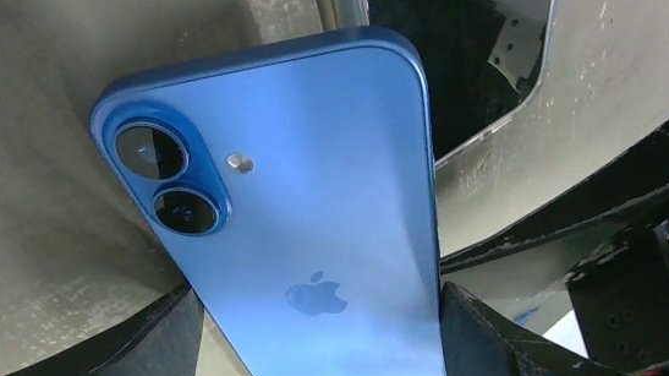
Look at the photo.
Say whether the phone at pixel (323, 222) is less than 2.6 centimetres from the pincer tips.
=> no
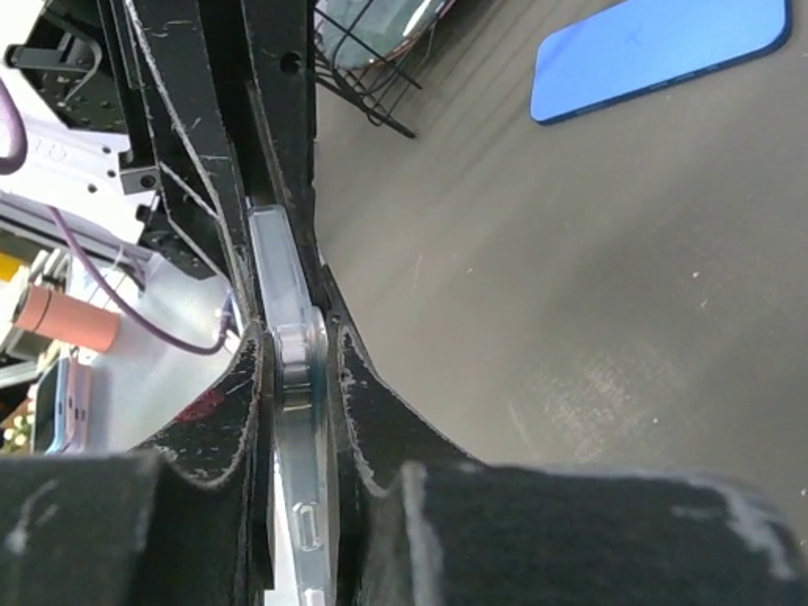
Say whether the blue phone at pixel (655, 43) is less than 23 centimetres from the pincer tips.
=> no
